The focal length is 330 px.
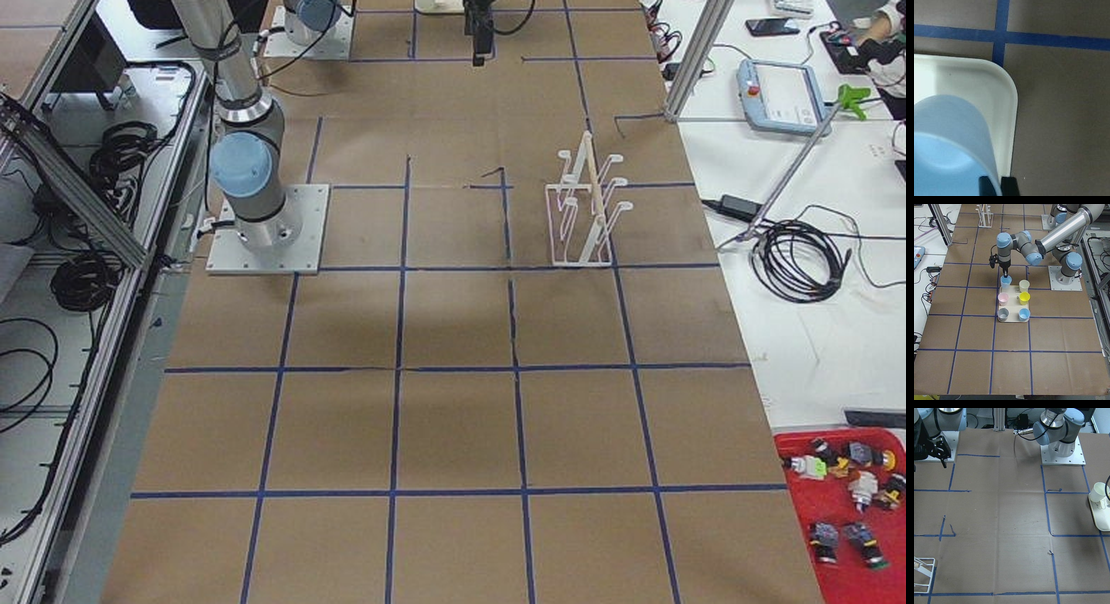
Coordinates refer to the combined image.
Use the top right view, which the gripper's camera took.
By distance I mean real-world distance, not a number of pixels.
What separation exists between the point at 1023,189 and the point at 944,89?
0.118m

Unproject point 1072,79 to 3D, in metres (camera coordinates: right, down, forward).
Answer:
(0.051, -0.016, 0.288)

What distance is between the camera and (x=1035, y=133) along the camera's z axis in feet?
0.978

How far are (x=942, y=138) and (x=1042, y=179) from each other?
193 millimetres

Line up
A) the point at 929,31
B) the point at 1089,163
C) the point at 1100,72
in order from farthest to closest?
the point at 1089,163 → the point at 1100,72 → the point at 929,31

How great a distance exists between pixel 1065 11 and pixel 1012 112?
95mm

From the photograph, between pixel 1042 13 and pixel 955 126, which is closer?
pixel 955 126

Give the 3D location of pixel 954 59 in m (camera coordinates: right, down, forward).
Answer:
(-0.049, -0.033, 0.272)

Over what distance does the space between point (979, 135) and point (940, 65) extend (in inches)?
4.97

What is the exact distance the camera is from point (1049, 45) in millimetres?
280

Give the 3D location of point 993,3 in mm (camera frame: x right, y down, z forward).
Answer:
(-15, -78, 267)

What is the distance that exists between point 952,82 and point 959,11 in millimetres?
61

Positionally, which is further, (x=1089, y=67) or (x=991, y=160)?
(x=1089, y=67)

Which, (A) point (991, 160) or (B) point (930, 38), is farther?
(B) point (930, 38)

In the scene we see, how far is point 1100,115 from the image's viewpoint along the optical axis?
29.9cm

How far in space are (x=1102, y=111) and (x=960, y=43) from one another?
0.137 m

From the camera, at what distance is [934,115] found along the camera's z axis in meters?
0.156

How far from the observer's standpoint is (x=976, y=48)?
27.5cm

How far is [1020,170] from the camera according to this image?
1.004 ft

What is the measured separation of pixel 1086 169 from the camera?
1.019ft

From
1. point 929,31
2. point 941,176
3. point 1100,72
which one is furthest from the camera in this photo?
point 1100,72

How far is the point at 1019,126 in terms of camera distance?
0.969 feet

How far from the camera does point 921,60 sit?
0.889 ft
